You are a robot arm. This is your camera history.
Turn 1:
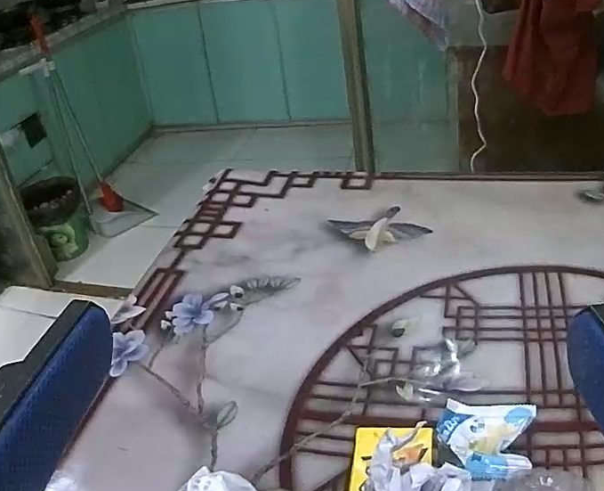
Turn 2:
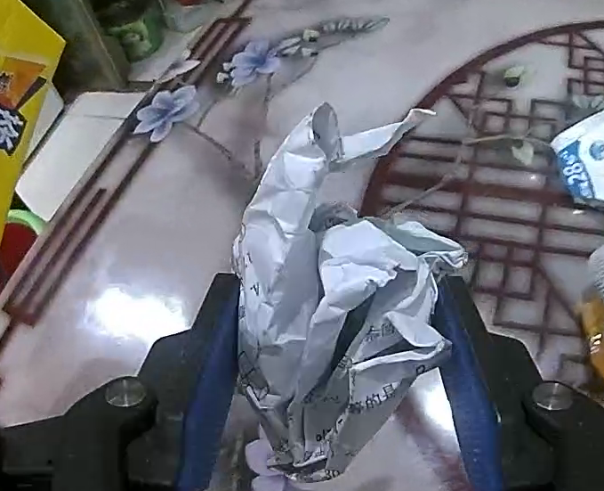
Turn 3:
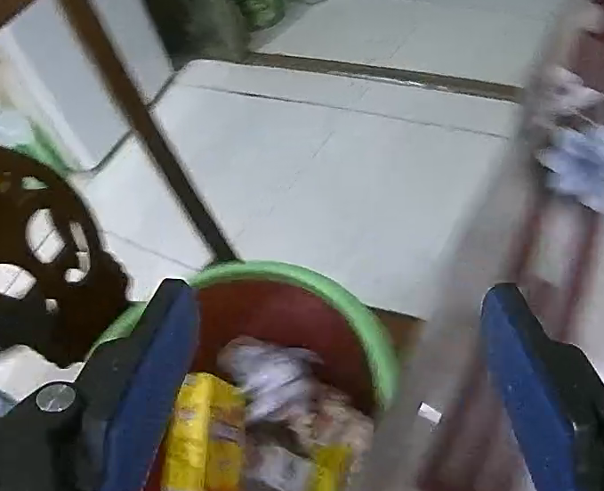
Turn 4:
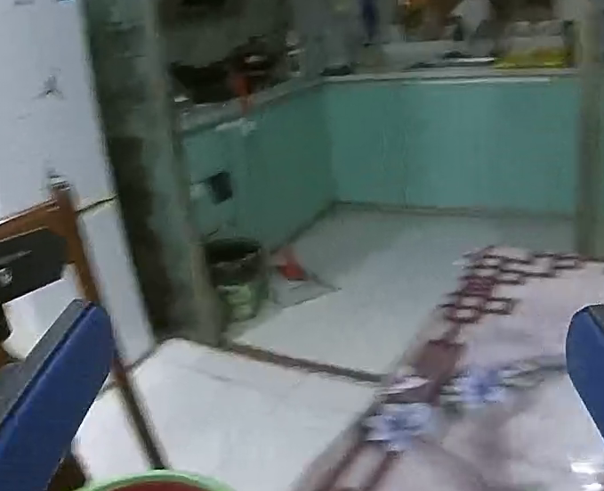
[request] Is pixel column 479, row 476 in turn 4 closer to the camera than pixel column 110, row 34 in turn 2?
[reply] Yes
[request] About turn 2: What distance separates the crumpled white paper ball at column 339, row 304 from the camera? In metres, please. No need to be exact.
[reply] ~0.1 m
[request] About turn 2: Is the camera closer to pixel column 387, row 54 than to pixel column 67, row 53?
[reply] Yes
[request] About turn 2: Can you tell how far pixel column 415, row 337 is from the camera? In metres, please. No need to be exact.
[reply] ~0.1 m
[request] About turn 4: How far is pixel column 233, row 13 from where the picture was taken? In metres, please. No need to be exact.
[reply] ~2.9 m
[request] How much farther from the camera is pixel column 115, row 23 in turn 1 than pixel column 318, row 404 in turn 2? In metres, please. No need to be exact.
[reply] 2.4 m
